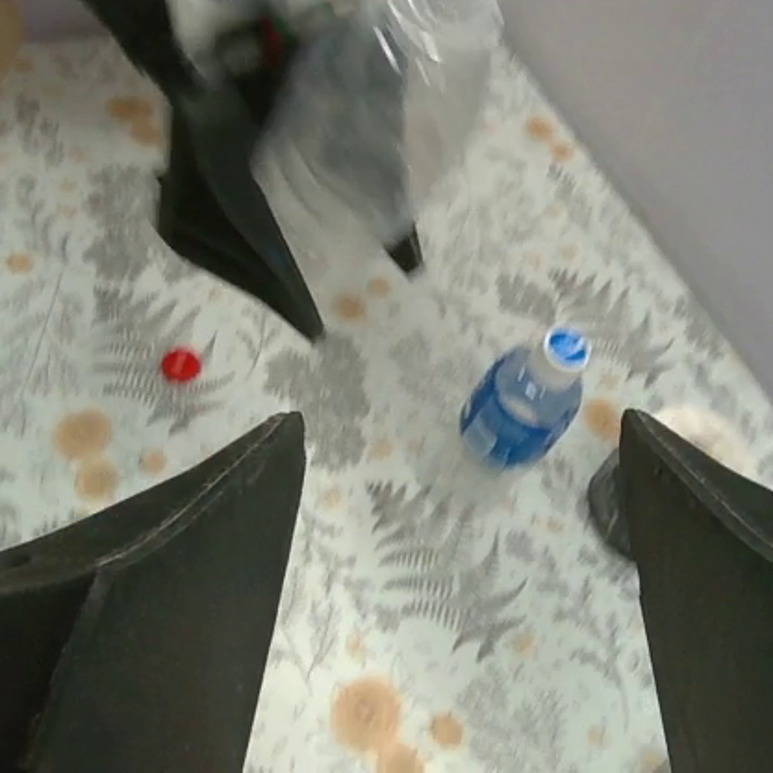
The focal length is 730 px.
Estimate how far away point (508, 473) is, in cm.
60.7
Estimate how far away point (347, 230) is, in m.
0.28
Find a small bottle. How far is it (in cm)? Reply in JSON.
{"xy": [523, 406], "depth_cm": 44.4}
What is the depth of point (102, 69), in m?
0.76
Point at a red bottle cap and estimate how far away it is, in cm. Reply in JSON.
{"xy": [180, 364], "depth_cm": 58.0}
